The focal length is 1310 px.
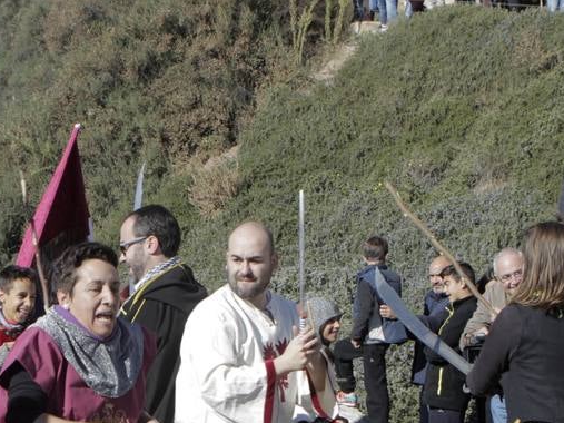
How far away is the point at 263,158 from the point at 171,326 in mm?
14578

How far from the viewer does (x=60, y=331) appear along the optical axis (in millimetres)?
4316

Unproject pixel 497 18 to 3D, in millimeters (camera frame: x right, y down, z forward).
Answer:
(3113, -2803, 20139)

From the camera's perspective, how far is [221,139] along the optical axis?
72.0 feet

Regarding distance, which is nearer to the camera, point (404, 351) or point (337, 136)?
point (404, 351)

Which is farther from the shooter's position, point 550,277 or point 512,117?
point 512,117

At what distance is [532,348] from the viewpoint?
4956 mm

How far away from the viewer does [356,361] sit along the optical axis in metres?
12.2

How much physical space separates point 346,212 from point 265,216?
1774mm

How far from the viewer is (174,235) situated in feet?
19.8

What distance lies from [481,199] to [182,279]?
34.7 feet

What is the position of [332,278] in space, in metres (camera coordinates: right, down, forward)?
(0.54, 0.74, 14.46)

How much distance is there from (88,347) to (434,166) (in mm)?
13885

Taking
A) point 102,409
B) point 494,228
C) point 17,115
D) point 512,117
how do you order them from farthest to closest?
point 17,115
point 512,117
point 494,228
point 102,409

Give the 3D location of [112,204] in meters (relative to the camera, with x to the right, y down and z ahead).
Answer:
(-2.86, -0.14, 22.20)

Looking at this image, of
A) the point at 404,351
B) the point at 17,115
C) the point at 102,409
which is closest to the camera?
the point at 102,409

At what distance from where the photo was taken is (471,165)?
56.9ft

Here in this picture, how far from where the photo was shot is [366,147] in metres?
19.4

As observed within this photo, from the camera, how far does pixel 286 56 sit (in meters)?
22.5

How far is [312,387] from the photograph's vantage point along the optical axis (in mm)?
5224

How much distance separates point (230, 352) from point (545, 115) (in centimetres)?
1314

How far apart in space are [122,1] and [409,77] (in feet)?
25.8
